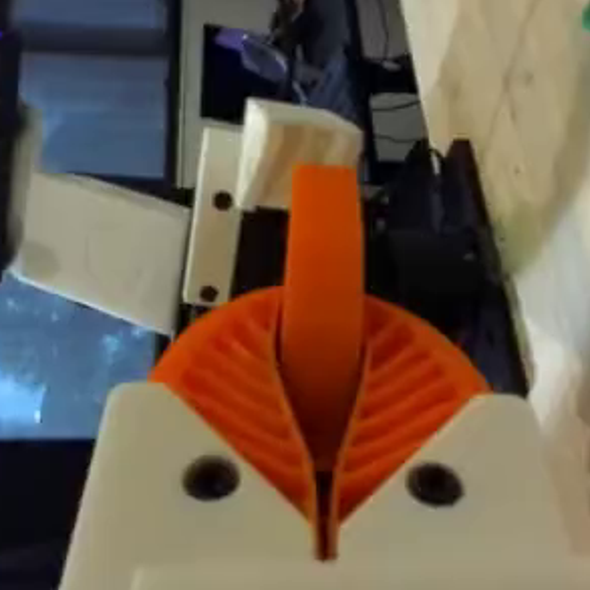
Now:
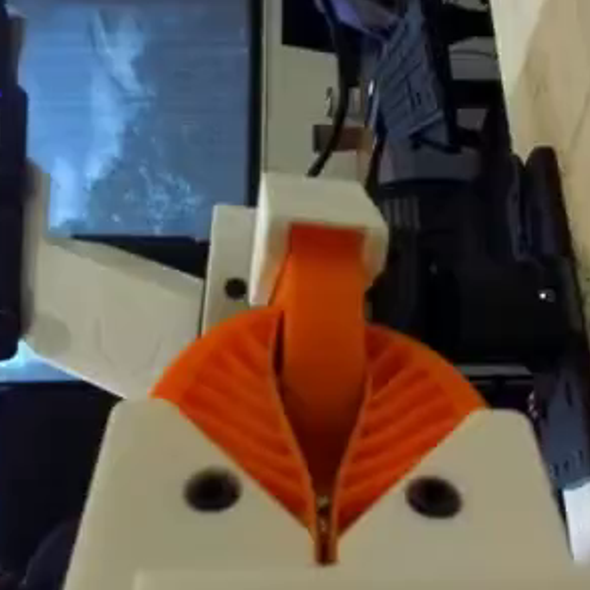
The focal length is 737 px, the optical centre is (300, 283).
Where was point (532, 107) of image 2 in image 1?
[449, 109]
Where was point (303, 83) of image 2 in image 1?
hidden
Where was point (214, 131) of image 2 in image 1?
hidden
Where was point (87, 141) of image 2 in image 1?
out of view
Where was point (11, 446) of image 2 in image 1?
out of view
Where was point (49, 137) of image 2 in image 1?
out of view
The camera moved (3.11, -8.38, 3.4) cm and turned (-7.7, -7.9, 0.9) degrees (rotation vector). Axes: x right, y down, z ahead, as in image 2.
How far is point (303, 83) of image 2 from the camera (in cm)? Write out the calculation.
In image 1: hidden, so can't triangulate
Estimated depth ≈ 167.8 cm
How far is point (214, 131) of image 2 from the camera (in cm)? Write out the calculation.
In image 1: hidden, so can't triangulate
Estimated depth ≈ 189.9 cm
